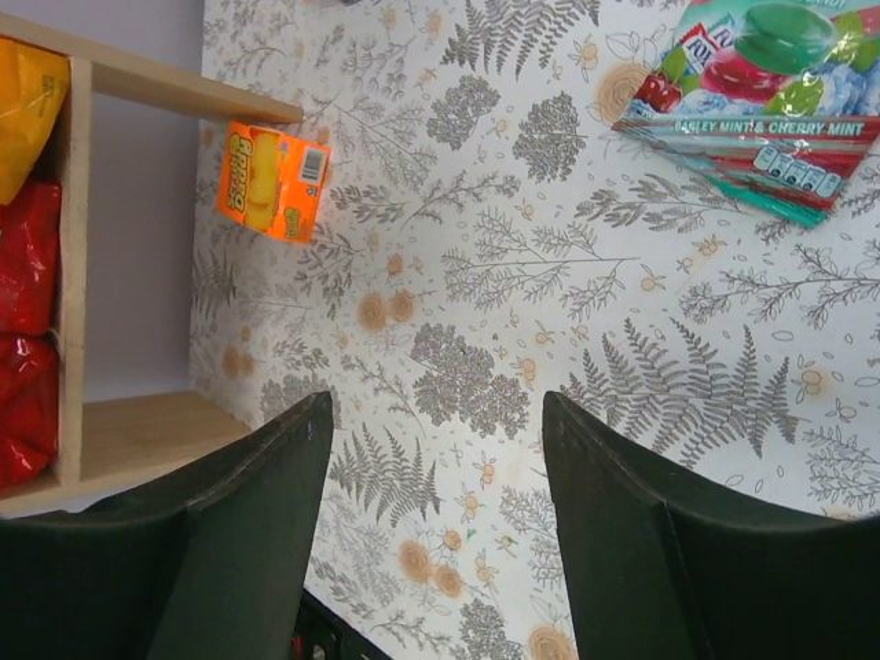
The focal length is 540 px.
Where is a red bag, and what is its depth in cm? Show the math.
Location: (29, 220)
Edges: (24, 333), (31, 180)
Apparent span = √((31 − 24)² + (333 − 180)²) = 153 px
Actual span ≈ 12.8 cm
Distance = focal length × actual span ÷ apparent span = 540 × 12.8 ÷ 153 = 45.2 cm
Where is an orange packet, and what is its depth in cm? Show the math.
Location: (272, 172)
Edges: (260, 229), (281, 133)
Apparent span = √((281 − 260)² + (229 − 133)²) = 98 px
Actual span ≈ 10.1 cm
Distance = focal length × actual span ÷ apparent span = 540 × 10.1 ÷ 98 = 55.7 cm
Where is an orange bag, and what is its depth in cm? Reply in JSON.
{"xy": [35, 76], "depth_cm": 40.3}
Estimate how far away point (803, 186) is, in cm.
27.9
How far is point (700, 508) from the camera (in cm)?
7.2
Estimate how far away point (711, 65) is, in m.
0.295
